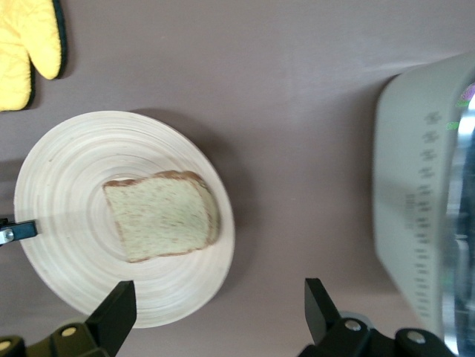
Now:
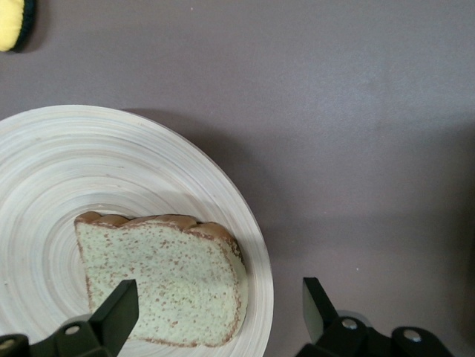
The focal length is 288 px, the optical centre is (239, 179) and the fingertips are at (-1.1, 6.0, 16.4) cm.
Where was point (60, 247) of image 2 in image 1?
[97, 207]
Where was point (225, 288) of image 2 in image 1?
[199, 208]
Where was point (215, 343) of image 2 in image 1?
[202, 246]
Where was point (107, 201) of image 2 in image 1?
[121, 171]
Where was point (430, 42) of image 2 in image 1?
[317, 40]
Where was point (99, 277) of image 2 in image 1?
[124, 220]
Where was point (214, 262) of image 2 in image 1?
[190, 193]
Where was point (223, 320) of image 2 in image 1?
[202, 230]
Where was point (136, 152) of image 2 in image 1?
[132, 135]
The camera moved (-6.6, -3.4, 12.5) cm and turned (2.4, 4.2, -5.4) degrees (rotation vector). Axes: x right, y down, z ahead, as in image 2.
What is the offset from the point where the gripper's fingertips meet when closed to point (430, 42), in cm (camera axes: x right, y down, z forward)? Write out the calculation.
Same point in image 1: (317, 40)
Lens distortion: small
Without the rotation = (317, 40) rotated by (-2.4, -4.2, 5.4) degrees = (305, 64)
Shift in x = 305 − 430 = -125 px
Pixels from centre = 305 − 239 = 66 px
Depth = (focal length × move right − pixels from centre × move ahead) ÷ shift = (288 × (-6.6) − 66 × 12.5) ÷ (-125) = (-1900.8 − 825) ÷ (-125) = -2725.8 ÷ (-125) = 21.8 cm
Right of the camera ≈ 14.6 cm
Down from the camera ≈ -10.5 cm
From the fingertips = (right, down, depth) − fingertips = (14.6, -10.5, 21.8) − (-1.1, 6.0, 16.4) = (15.7, -16.5, 5.4) cm
Between the fingers? no
